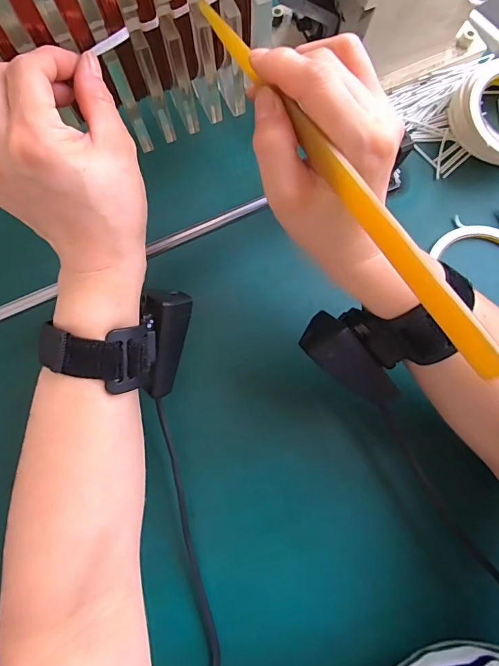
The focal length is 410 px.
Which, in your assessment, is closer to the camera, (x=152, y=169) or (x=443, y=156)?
(x=152, y=169)

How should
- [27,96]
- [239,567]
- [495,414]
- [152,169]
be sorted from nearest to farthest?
[27,96] < [495,414] < [152,169] < [239,567]

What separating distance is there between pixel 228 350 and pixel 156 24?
24.1 cm

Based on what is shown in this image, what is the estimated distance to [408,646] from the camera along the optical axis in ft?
1.059

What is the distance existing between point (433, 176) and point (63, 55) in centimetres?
31.6

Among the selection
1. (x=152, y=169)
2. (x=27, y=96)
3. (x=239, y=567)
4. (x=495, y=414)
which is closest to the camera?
(x=27, y=96)

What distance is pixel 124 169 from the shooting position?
195 millimetres

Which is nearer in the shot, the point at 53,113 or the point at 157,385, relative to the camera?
the point at 53,113

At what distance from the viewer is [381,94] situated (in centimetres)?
18.6

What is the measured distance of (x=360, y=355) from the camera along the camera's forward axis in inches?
10.46

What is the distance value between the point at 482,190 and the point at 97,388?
0.365m

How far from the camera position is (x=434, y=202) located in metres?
0.360

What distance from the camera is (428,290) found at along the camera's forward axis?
163 millimetres

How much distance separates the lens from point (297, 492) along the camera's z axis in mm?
344

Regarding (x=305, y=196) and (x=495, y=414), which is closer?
(x=305, y=196)

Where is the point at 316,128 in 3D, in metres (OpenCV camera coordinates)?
(0.029, -0.091, 0.169)

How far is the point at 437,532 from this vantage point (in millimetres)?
338

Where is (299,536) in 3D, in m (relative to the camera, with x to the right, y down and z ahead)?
(0.035, 0.144, 0.338)

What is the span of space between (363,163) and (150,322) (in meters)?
0.162

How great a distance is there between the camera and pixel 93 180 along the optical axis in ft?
0.598

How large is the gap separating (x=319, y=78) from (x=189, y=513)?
1.016 feet

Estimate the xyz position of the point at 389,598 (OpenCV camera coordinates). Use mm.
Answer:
(95, 178, 330)

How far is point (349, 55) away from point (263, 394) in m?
0.253
